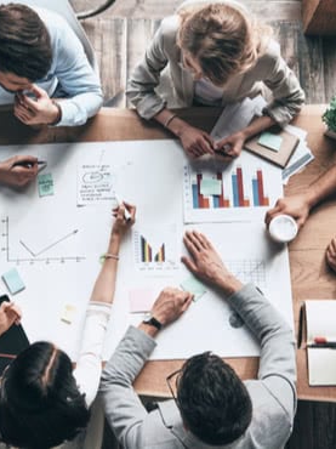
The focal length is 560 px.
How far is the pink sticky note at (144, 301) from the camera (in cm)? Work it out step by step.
Opposite edges: (129, 295), (158, 295)
Actual span: about 9.0 cm
Span in pixels = 158 - 129 = 29 px
Distance from the camera = focal length * actual span / span in pixels = 560 * 9.0 / 29 = 173.8 cm
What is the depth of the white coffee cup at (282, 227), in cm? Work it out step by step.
Opposite edges: (266, 228), (299, 228)
Actual span: about 9.9 cm
Span in pixels = 299 - 266 = 33 px
Distance from the camera = focal length * actual span / span in pixels = 560 * 9.9 / 33 = 168.0 cm
